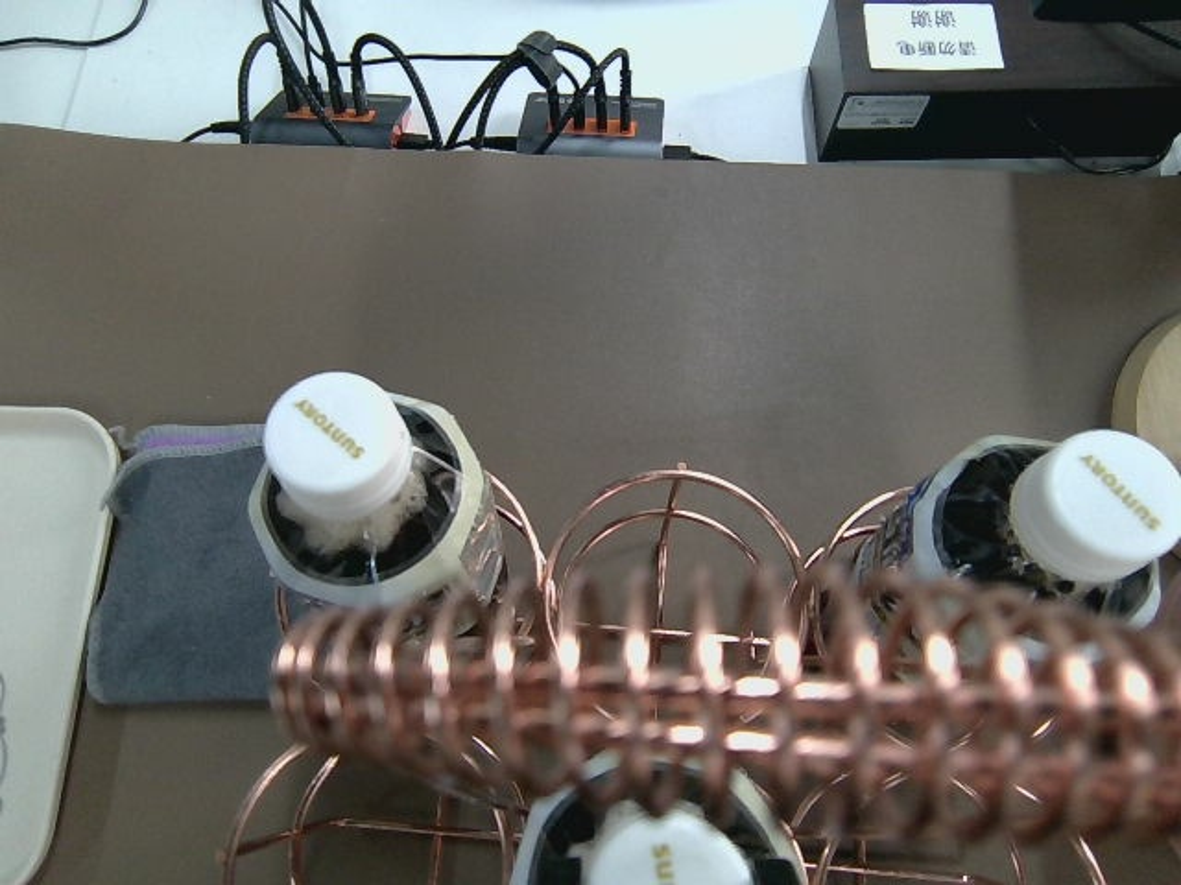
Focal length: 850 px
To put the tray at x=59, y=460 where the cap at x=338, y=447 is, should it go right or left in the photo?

Right.

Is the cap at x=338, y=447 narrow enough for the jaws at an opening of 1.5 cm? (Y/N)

N.

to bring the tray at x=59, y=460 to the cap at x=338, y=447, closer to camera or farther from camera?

Closer.

